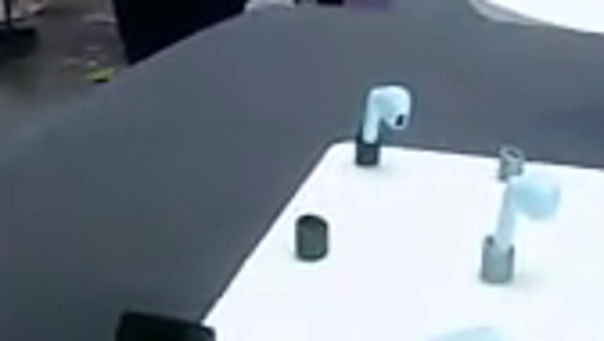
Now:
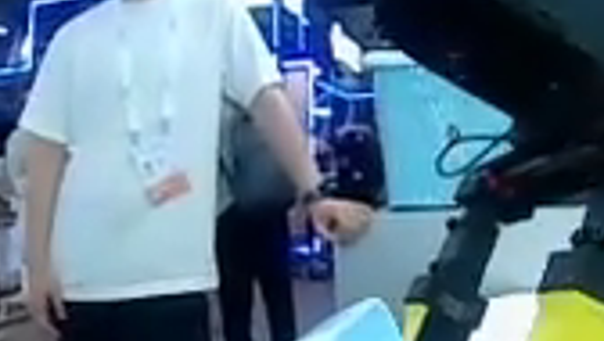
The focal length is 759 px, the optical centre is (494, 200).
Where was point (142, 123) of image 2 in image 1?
out of view
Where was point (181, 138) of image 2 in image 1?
out of view
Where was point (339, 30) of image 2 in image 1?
out of view
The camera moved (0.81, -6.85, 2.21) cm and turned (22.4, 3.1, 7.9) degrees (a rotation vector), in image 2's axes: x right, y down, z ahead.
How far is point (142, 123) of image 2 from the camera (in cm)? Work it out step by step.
In image 1: out of view, so can't triangulate
Estimated depth ≈ 127.3 cm
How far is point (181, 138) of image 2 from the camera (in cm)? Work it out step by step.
In image 1: out of view, so can't triangulate
Estimated depth ≈ 130.0 cm
